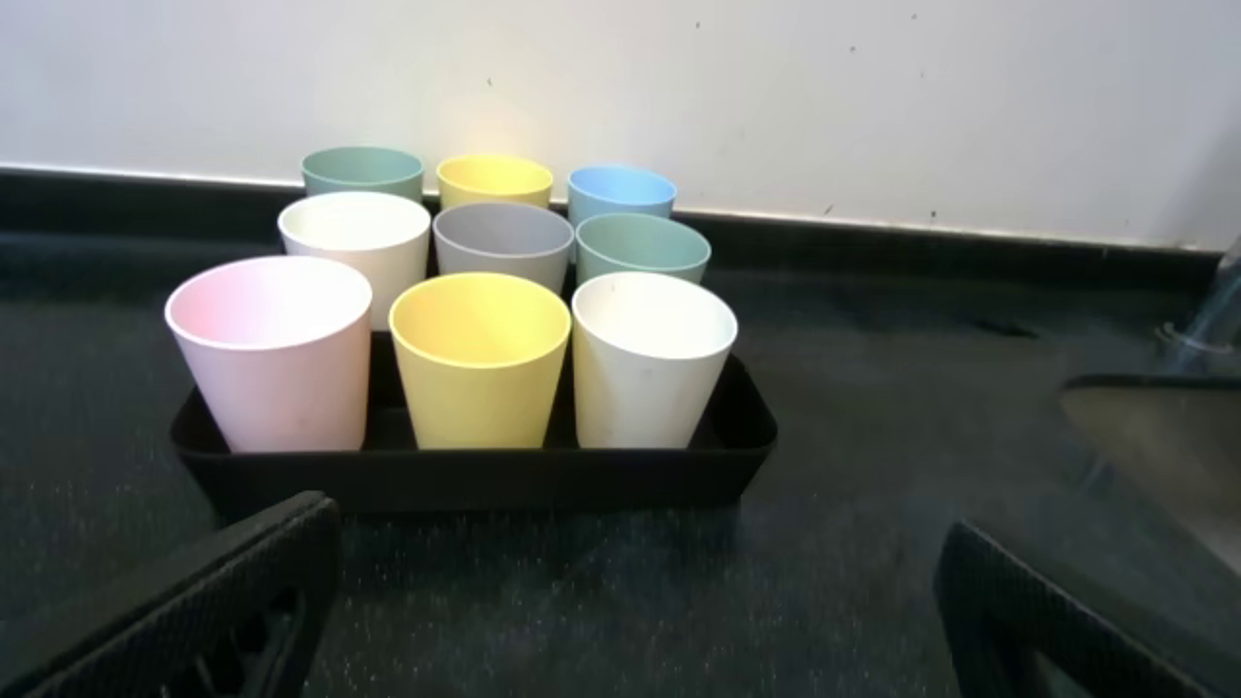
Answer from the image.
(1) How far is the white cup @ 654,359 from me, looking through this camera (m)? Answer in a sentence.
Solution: The camera is separated from the white cup @ 654,359 by 0.251 m.
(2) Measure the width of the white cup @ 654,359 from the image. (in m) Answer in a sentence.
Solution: The physical width of the white cup @ 654,359 comes out to 0.064 m.
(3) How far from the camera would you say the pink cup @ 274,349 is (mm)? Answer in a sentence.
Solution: From the lens, the pink cup @ 274,349 is about 225 mm away.
